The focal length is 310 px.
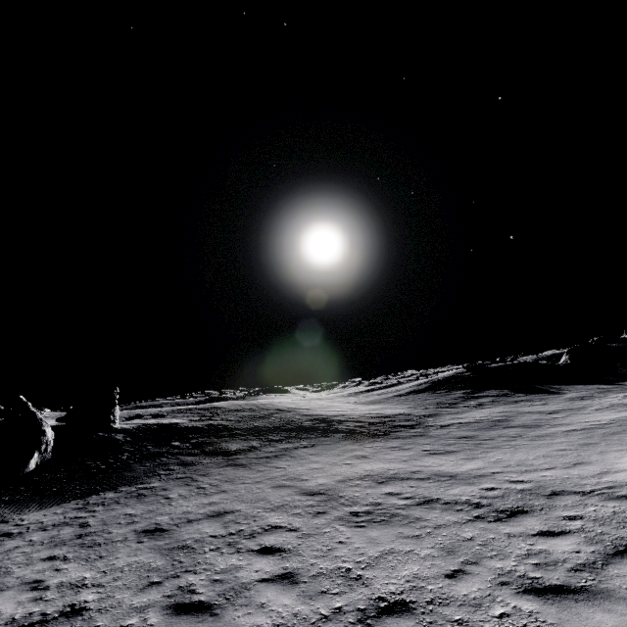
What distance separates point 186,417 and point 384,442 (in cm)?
1724

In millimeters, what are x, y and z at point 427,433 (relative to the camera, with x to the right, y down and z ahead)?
(5973, 6281, 16406)

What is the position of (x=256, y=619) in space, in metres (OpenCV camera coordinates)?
(-0.90, 4.82, 4.94)

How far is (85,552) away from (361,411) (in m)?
19.3

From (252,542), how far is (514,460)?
889 centimetres

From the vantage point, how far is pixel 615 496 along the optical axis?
23.1 feet

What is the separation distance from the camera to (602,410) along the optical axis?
53.5 ft

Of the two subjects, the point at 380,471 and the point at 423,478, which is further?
the point at 380,471

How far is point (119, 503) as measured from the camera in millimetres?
11570

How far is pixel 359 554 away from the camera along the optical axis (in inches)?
250

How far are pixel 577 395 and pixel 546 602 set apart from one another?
76.4 ft

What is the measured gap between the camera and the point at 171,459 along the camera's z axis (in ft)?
53.0

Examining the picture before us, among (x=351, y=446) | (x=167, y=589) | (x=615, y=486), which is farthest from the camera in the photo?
(x=351, y=446)

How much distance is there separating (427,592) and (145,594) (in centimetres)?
523

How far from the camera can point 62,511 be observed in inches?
452

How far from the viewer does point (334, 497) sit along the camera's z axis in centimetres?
964

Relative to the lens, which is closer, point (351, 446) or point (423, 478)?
point (423, 478)

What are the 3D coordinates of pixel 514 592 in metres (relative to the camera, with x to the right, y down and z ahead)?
(3.02, 4.17, 4.70)

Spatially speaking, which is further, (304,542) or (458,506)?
(458,506)

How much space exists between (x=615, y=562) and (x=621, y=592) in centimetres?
81

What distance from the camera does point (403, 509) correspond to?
8172mm

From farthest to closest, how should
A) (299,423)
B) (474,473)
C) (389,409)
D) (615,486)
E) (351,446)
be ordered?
(389,409), (299,423), (351,446), (474,473), (615,486)

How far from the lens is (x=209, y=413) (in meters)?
27.0
